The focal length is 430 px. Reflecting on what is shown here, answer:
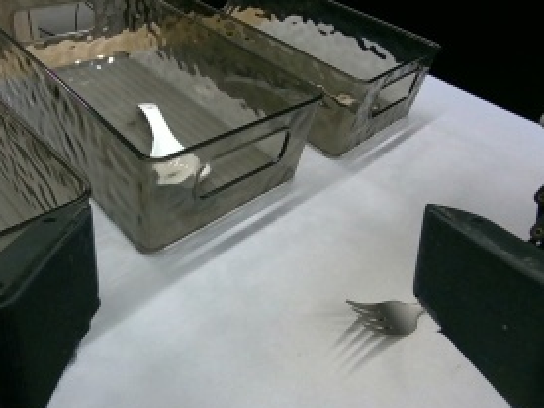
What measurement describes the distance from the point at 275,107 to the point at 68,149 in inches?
6.33

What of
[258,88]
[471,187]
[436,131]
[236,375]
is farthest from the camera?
[436,131]

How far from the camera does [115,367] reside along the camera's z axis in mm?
209

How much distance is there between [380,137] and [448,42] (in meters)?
0.466

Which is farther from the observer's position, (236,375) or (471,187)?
(471,187)

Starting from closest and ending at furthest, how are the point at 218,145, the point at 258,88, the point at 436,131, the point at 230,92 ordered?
1. the point at 218,145
2. the point at 258,88
3. the point at 230,92
4. the point at 436,131

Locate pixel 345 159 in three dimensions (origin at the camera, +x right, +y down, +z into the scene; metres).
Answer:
(0.064, -0.040, 0.393)

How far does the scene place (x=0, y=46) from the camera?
296mm

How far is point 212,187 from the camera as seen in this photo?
1.059 ft

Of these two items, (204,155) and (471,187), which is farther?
(471,187)

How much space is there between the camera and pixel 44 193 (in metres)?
0.235

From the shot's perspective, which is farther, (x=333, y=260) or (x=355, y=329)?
(x=333, y=260)

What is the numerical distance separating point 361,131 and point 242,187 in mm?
148

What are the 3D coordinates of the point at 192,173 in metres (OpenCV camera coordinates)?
(-0.046, -0.018, 0.243)

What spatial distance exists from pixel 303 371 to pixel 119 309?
0.346 ft

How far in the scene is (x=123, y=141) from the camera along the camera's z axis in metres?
0.224

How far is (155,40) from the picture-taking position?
0.418 m

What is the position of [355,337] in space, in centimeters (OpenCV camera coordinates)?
(4.7, 7.7, 25.6)

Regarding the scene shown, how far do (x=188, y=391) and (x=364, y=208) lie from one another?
0.200 metres

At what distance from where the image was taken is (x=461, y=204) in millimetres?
379

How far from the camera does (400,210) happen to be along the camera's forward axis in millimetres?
355

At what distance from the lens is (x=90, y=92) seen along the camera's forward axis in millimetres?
385

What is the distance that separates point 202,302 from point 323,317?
7.2cm
